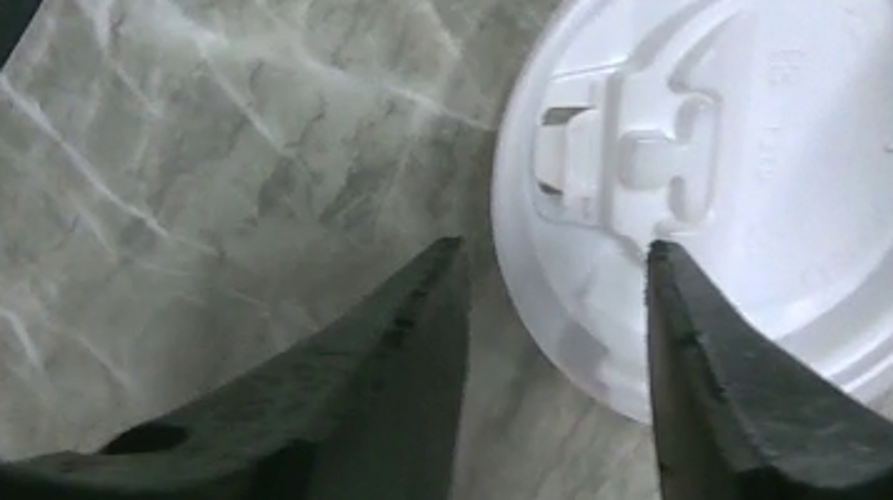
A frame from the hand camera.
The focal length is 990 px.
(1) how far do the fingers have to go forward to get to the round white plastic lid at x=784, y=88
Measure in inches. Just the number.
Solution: 1.4
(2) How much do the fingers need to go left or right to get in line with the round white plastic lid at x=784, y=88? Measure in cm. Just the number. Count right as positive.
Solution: 3.9
